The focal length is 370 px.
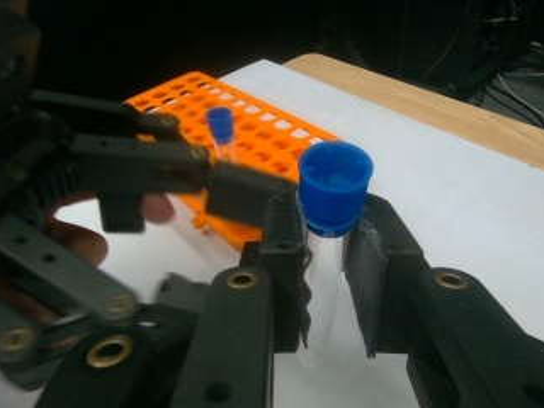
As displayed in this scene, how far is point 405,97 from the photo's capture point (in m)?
0.473

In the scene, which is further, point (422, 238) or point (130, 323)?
point (422, 238)

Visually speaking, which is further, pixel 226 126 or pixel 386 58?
pixel 386 58

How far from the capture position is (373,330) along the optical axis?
0.080m

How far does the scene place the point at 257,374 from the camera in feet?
0.152

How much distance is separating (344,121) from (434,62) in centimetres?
121.2

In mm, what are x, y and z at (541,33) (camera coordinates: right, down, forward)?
(1220, -774, 1605)

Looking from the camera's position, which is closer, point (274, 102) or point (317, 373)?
point (317, 373)

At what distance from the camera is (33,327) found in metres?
0.091

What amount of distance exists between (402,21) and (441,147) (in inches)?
48.64

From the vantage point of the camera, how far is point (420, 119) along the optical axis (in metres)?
0.433

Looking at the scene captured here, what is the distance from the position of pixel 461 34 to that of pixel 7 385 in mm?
1551

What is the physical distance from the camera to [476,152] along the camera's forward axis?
1.135 ft

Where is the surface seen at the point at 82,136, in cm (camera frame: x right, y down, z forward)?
(-7.0, -2.5, 14.0)

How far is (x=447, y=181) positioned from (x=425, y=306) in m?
0.293

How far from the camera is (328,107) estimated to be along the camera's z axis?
0.440 metres

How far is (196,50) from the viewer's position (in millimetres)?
1167
